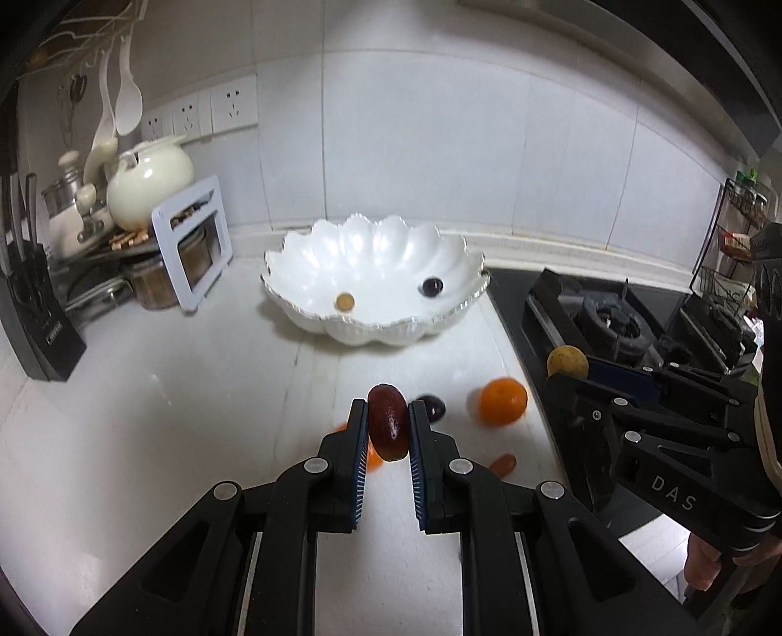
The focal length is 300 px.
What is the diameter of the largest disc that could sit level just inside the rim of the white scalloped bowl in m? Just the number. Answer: 0.27
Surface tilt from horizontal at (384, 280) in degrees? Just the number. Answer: 3
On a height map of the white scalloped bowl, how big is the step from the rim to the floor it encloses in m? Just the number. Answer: 0.06
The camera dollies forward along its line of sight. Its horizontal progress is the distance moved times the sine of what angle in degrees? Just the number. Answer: 52
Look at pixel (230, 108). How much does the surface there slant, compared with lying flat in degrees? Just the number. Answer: 90
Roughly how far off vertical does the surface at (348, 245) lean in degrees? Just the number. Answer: 44
